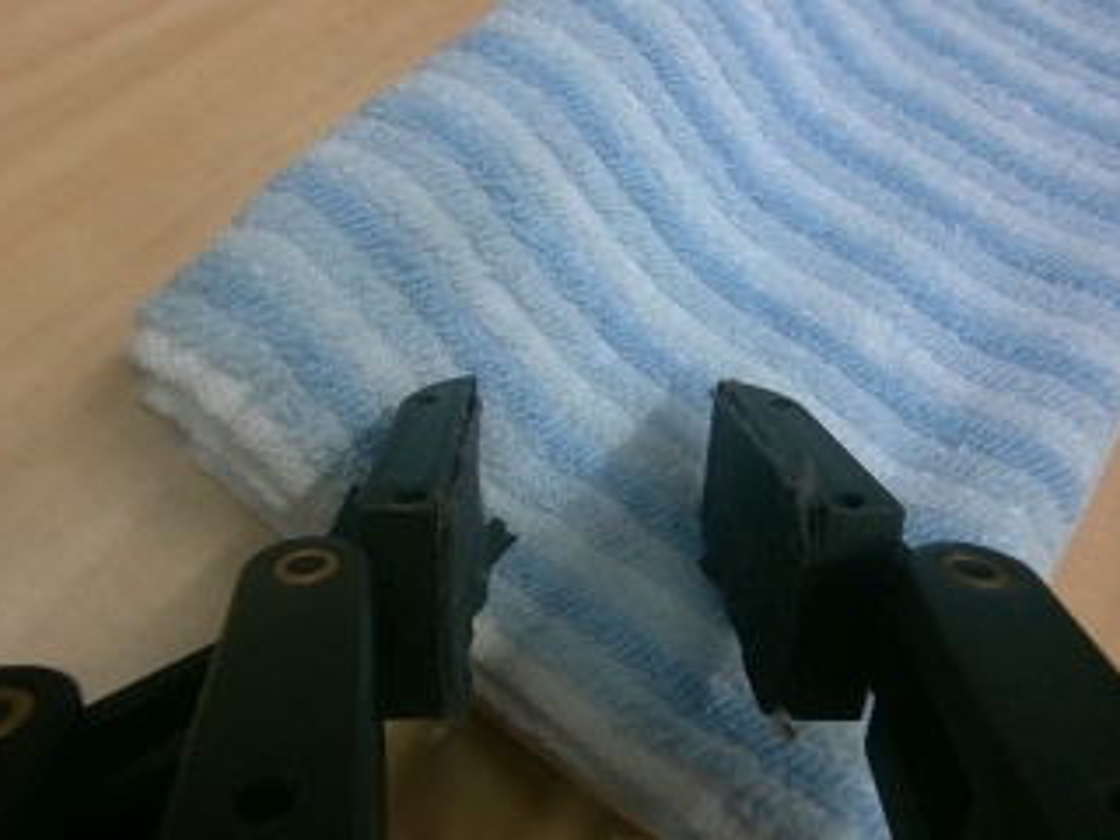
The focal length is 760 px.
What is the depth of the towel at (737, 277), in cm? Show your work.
Physical span ≈ 13.7 cm
Edges: (417, 72), (1083, 498)
Span in pixels = √((1083 − 417)² + (498 − 72)²) = 791 px
Depth = focal length × physical span ÷ span in pixels = 760 × 13.7 ÷ 791 = 13.2 cm
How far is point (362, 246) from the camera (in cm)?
10.4
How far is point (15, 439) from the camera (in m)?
0.11
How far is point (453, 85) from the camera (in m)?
0.13
